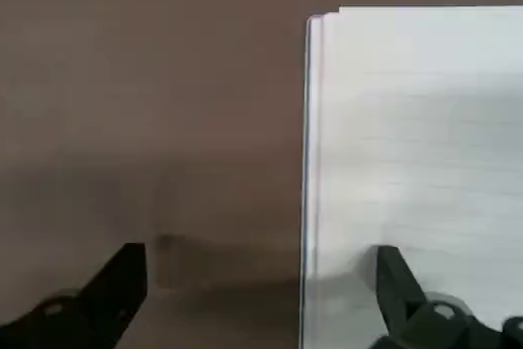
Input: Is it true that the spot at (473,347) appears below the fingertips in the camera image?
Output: Yes.
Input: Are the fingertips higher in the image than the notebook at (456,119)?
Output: No.
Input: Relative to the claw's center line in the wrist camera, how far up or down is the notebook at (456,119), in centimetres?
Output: Looks like 5.4 centimeters up.
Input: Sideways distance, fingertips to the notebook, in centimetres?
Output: Just about 7.0 centimeters to the right.
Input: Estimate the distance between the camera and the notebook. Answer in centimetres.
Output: The camera is 13.9 centimeters from the notebook.
